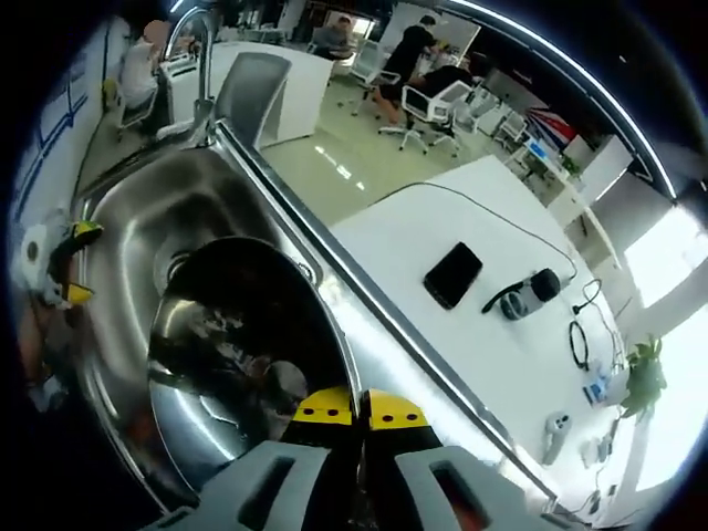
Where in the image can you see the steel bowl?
[238,365]

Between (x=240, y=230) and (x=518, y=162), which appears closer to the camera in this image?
(x=240, y=230)

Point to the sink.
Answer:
(133, 238)

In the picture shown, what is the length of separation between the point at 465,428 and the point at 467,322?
194 mm

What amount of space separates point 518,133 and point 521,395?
207.18 inches

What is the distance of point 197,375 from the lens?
140 mm

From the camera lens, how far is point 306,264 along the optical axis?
302mm

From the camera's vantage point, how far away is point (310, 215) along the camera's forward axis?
326 millimetres

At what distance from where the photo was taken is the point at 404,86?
1.66m

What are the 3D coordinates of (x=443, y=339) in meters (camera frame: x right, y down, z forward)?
(0.126, 0.107, 0.355)

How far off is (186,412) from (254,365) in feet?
0.27

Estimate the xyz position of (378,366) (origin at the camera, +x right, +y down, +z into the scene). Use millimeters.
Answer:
(16, 111, 261)

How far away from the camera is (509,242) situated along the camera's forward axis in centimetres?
57.5

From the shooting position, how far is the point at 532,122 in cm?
310.5

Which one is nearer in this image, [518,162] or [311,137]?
[311,137]

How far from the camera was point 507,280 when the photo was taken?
489 mm

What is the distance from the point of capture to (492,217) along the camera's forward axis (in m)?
0.61

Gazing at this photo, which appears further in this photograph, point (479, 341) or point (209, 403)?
point (479, 341)

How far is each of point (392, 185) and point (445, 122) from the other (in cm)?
110.2
